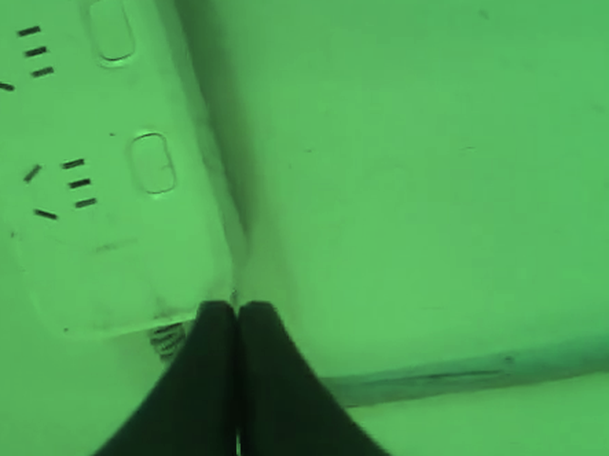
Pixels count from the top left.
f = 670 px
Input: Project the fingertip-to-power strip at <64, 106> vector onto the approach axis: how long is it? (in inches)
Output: around 4 inches
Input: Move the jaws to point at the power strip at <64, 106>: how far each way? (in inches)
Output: left 2 inches, up 1 inch
